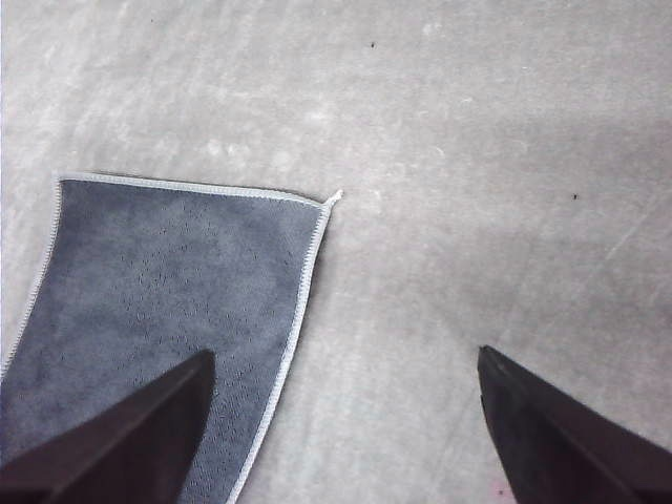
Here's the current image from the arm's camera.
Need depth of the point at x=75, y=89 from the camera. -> 46.1cm
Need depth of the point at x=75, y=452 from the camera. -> 7.6cm
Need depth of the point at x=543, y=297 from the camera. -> 23.2cm
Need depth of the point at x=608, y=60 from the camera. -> 25.5cm
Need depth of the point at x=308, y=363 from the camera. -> 27.1cm
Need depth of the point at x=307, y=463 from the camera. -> 25.3cm
